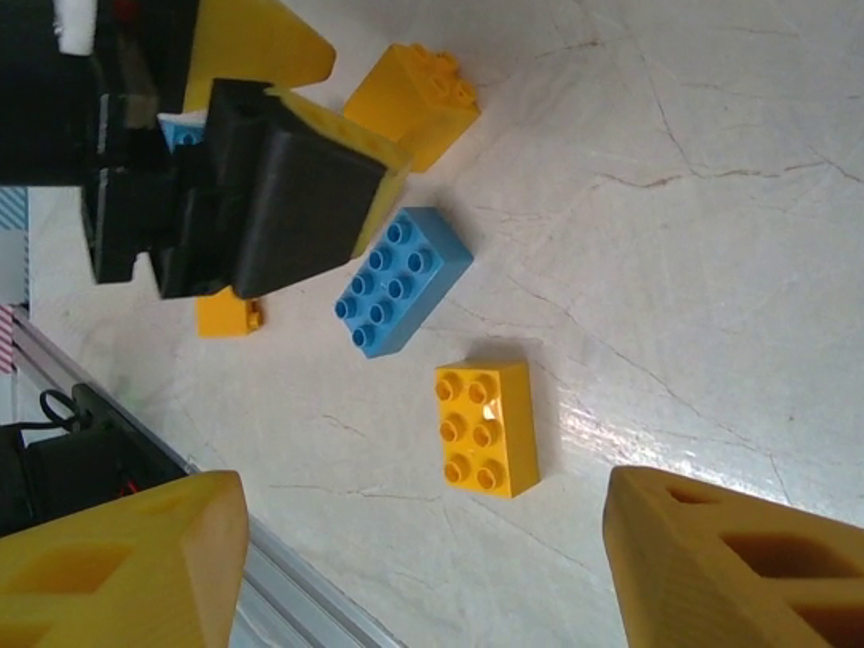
Prompt: Grasp planning: width of the yellow brick?
1) 3.6 centimeters
2) 2.4 centimeters
3) 1.1 centimeters
4) 1.6 centimeters
Response: 1

Prompt: Find the distance between the yellow brick and the camera.
1) 12.4 centimeters
2) 22.8 centimeters
3) 3.6 centimeters
4) 6.7 centimeters
Response: 2

